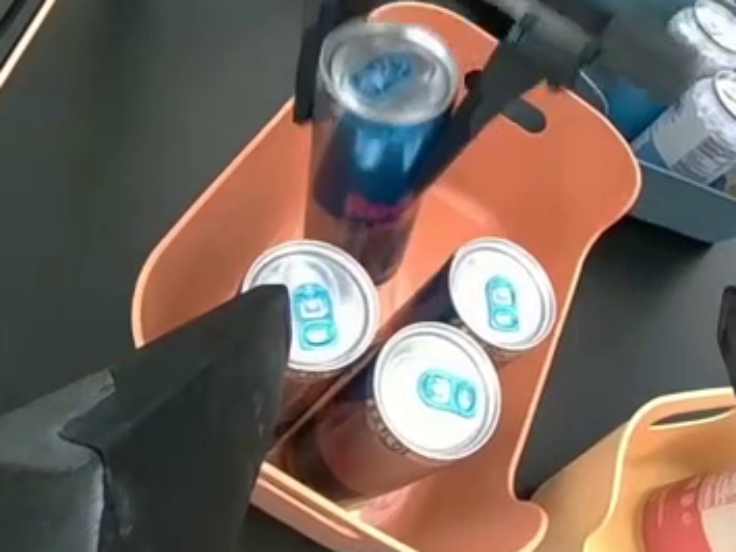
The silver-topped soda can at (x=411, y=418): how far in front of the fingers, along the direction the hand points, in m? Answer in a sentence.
Depth-wise, along the approach, the silver-topped soda can at (x=411, y=418) lies in front of the fingers by 0.10 meters.
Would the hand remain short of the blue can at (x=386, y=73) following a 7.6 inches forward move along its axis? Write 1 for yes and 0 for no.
0
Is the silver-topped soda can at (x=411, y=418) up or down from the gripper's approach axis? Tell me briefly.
It's down in the gripper's frame.
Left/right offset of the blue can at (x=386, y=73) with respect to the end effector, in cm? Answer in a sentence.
The TCP must translate sideways to align with the blue can at (x=386, y=73), by 3 centimeters left.
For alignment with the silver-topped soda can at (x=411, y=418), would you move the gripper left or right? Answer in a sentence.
To center on the silver-topped soda can at (x=411, y=418), the arm must translate left.
